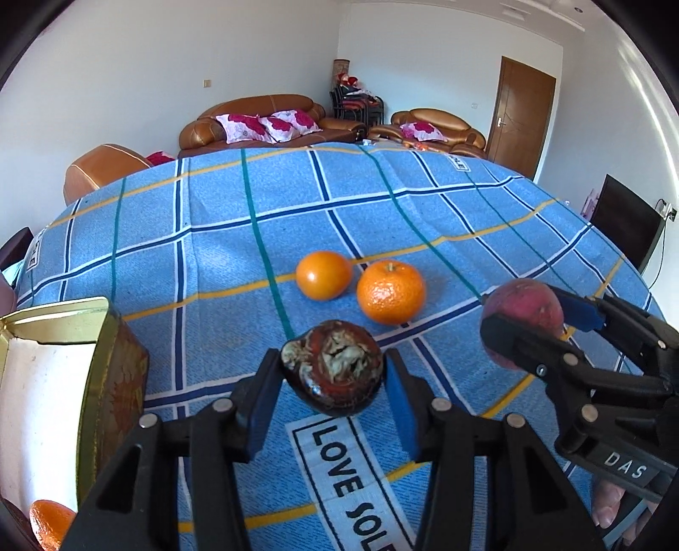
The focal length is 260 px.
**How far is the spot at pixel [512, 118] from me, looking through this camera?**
98.3 in

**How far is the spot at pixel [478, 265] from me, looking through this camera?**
8.8 in

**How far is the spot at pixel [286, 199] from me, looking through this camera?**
9.7 in

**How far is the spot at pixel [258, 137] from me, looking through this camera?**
74.6 in

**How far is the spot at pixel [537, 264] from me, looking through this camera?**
9.4 in

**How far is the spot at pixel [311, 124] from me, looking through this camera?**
96.9 in

